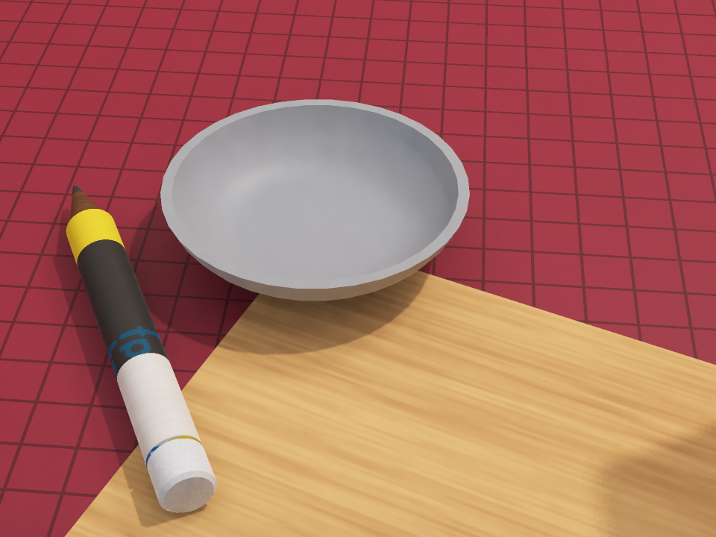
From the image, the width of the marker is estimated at 1.3cm.
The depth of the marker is 30.2cm.
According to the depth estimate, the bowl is 36.4cm from the camera.
